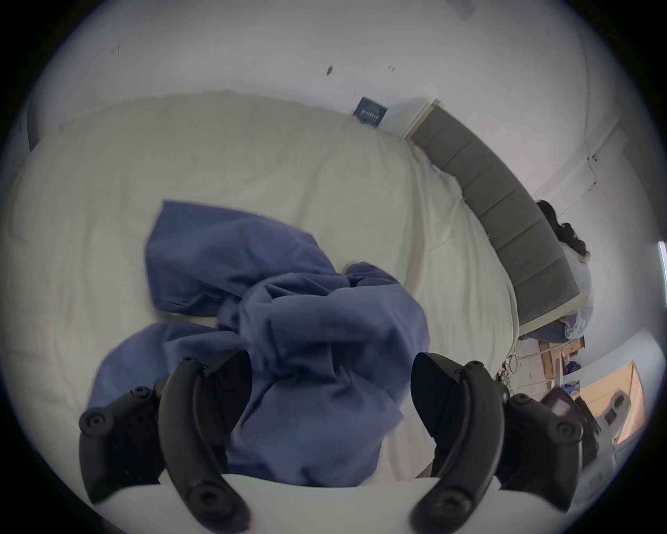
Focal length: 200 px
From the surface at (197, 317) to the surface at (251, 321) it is 9.2 centimetres.
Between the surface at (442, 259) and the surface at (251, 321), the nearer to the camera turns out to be the surface at (251, 321).
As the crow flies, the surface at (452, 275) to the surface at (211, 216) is 50.2 centimetres.
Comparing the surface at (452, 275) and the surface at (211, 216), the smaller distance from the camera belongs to the surface at (211, 216).
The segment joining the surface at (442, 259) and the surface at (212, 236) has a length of 47.0 centimetres.
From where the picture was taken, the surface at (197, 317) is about 17.1 centimetres away.
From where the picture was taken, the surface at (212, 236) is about 18.9 centimetres away.
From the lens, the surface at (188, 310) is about 16.6 centimetres away.
